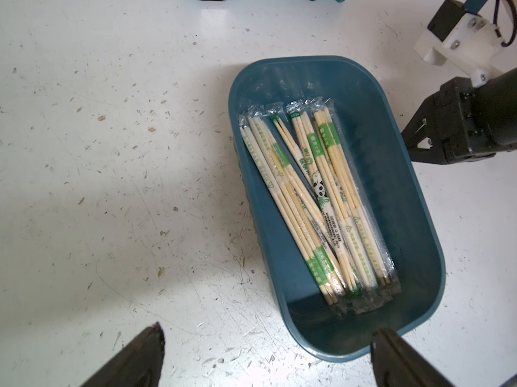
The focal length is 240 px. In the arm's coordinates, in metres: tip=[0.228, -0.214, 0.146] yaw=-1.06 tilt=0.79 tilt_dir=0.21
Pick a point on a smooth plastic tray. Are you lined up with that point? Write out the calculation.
Smooth plastic tray: at (336, 339)
Where the gripper would land if lowered straight down: (228, 303)
Error right in the image ≈ 0.087 m
Error up in the image ≈ -0.025 m
Image right, in the arm's axes = (cos(yaw), sin(yaw)) = (cos(-1.06), sin(-1.06)) = (0.489, -0.872)
Image up, in the arm's axes = (-sin(yaw), cos(yaw)) = (0.872, 0.489)
Move = error right * image right + error up * image up = 0.087 * (0.489, -0.872) + (-0.025) * (0.872, 0.489) = (0.021, -0.088) m
Goal = tip + move = (0.228, -0.214) + (0.021, -0.088) = (0.249, -0.302) m
Distance to move = sqrt(0.021^2 + (-0.088)^2) = 0.090 m
Lined up (within 0.02 m)? 0.090 >= 0.02, so no
